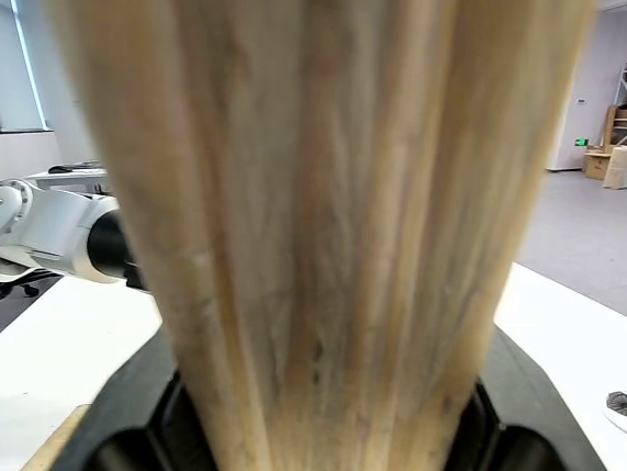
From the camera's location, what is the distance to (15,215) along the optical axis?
9.92 inches

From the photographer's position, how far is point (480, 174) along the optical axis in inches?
2.41

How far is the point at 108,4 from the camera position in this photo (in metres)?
0.05

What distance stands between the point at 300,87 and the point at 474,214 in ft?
0.14

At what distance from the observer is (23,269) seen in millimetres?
271

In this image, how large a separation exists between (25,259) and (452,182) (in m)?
0.30

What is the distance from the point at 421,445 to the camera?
0.188ft

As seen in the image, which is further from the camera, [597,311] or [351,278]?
[597,311]

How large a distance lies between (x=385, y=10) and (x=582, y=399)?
1.094 ft

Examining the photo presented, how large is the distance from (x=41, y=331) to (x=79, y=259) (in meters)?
0.28

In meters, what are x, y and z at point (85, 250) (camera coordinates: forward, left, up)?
(0.232, 0.156, -0.011)

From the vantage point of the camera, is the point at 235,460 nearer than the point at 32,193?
Yes

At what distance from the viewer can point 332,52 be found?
42 mm

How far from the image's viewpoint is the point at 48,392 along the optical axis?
309 millimetres

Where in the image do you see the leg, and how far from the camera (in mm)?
(332, 231), 44 mm

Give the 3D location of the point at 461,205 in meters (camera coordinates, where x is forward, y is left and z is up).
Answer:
(0.064, -0.029, 0.006)

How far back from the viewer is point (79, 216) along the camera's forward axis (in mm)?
239
